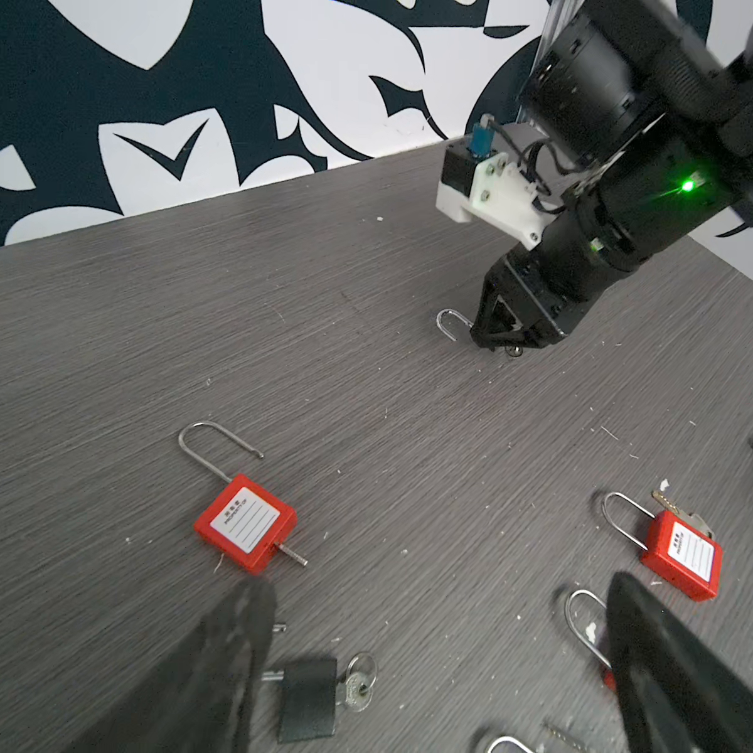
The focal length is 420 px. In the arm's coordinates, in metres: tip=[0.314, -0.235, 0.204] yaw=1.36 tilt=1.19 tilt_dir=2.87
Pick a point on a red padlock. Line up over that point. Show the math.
Red padlock: pixel (684, 555)
Going straight down, the gripper lands at: (372, 695)
Gap right in the picture ≈ 0.213 m
Gap up in the picture ≈ 0.075 m
Picture right, in the arm's axes = (cos(yaw), sin(yaw)) = (cos(1.36), sin(1.36)) = (0.209, 0.978)
Picture up, in the arm's axes = (-sin(yaw), cos(yaw)) = (-0.978, 0.209)
Move = gap right × picture right + gap up × picture up = 0.213 × (0.209, 0.978) + 0.075 × (-0.978, 0.209) = (-0.029, 0.224) m
Target = tip + move = (0.314, -0.235) + (-0.029, 0.224) = (0.285, -0.011) m
Distance to move = √((-0.029)² + 0.224²) = 0.226 m
Already lined up (within 0.02 m)? 0.226 ≥ 0.02, so no
